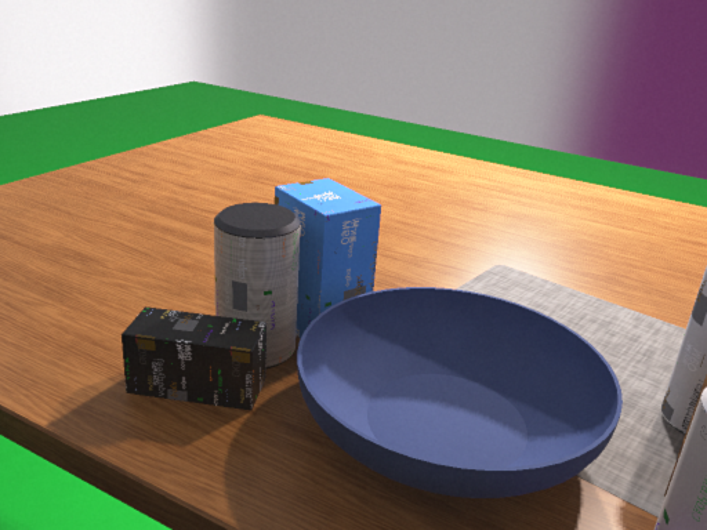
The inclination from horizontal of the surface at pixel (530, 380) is 29°.
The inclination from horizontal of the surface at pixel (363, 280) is 90°.
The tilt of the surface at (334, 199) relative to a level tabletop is 0°.
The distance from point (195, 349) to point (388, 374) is 0.15 m.
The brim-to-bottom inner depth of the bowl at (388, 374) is 0.05 m.
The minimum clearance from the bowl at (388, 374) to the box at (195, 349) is 0.03 m.
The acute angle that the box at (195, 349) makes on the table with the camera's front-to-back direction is 85°.
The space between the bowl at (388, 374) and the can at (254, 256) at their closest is 0.03 m.
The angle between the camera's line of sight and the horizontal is 25°.
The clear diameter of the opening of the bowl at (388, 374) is 0.22 m.
